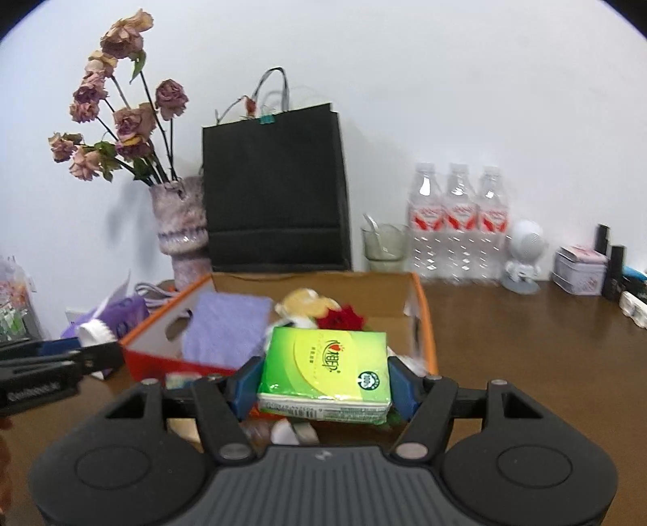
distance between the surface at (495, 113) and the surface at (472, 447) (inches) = 24
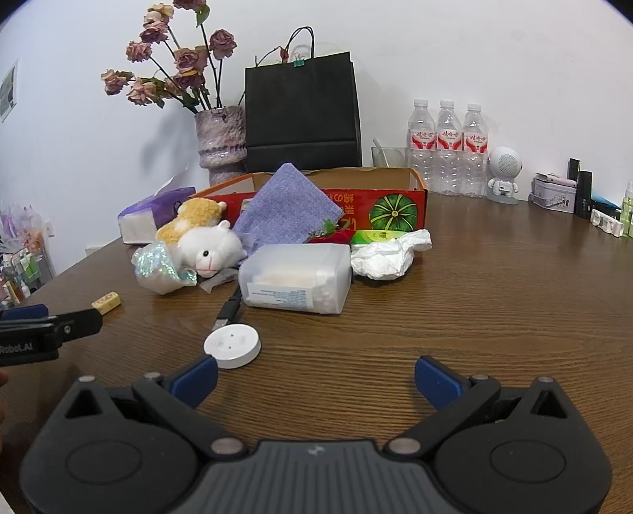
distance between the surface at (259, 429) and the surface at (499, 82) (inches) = 32
